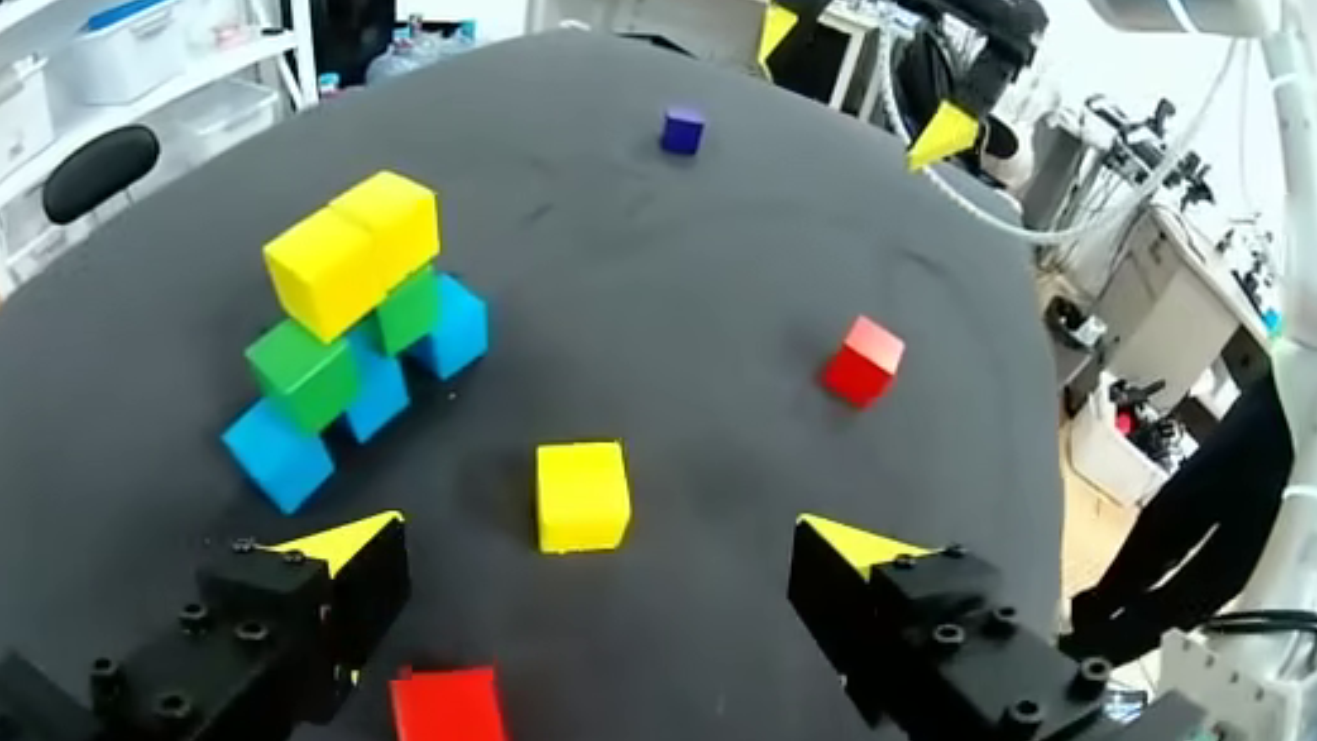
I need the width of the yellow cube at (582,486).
3.0 cm
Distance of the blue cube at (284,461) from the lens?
16.6 cm
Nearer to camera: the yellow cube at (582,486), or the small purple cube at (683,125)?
the yellow cube
